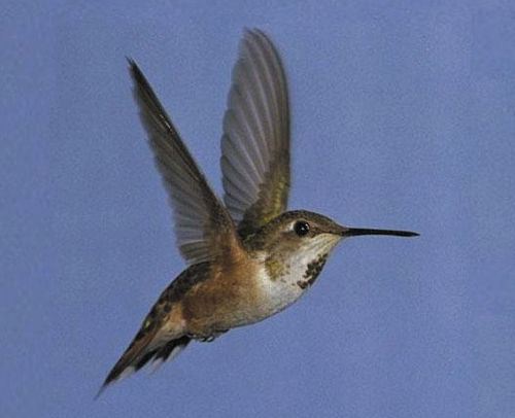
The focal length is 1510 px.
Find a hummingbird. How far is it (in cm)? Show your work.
Location: (235, 227)
Edges: (207, 341), (263, 32)
Size in pixels = sqrt((263 - 207)^2 + (341 - 32)^2) = 314 px
True size ≈ 7.2 cm
Distance from the camera = focal length * true size / size in pixels = 1510 * 7.2 / 314 = 34.6 cm
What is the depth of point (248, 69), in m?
0.366
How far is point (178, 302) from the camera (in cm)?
35.1
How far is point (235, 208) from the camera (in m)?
0.379
